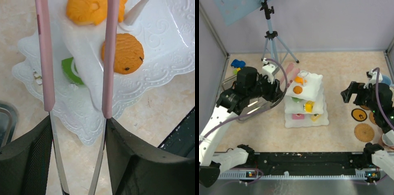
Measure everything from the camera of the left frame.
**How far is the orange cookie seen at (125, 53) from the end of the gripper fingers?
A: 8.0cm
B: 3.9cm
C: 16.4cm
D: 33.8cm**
A: 8.0cm

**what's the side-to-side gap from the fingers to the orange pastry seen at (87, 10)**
0.7cm to the right

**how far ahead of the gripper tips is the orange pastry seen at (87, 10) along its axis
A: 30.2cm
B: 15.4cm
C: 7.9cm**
C: 7.9cm

